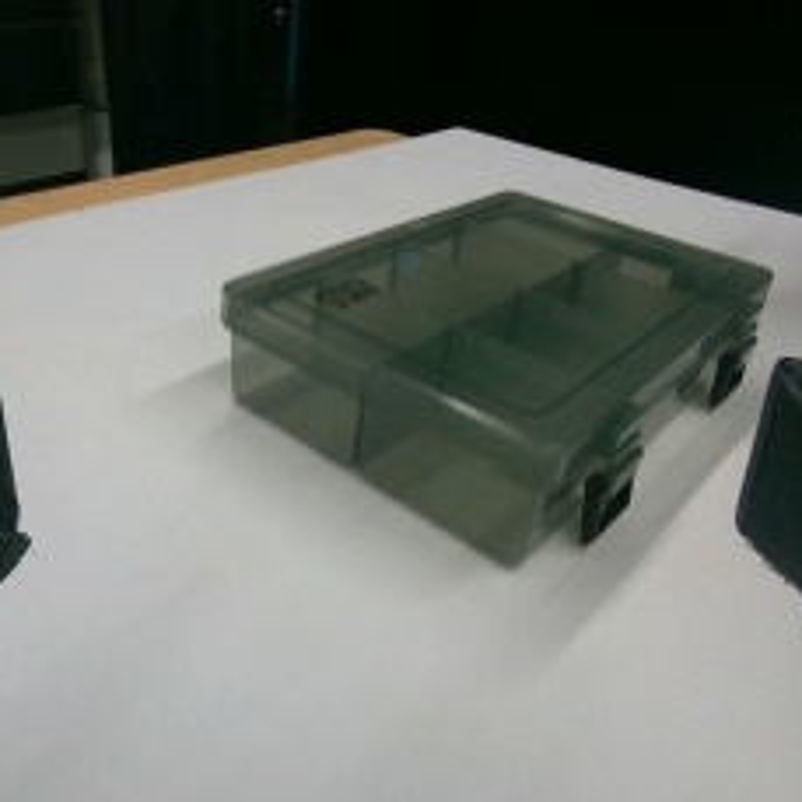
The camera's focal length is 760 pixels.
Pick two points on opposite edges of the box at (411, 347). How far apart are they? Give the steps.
Actual size ≈ 17.3 cm
Edge pixels: (222, 290), (668, 426)
Size in the image = √((668 - 222)² + (426 - 290)²) = 466 px
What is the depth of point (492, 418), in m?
0.21
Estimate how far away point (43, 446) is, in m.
0.26
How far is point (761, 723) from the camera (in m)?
0.19
